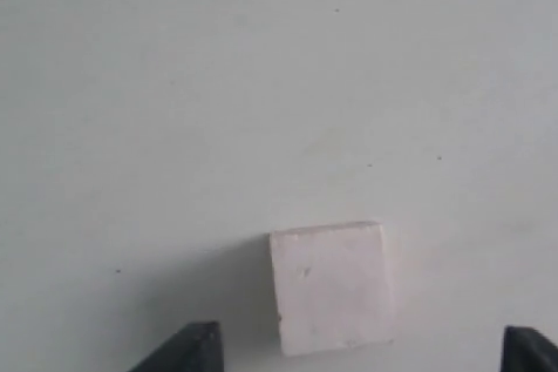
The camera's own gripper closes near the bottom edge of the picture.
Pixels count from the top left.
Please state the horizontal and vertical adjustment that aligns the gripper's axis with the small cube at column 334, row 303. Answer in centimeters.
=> left by 1.1 centimeters; down by 2.4 centimeters
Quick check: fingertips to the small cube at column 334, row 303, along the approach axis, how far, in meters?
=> 0.069 meters
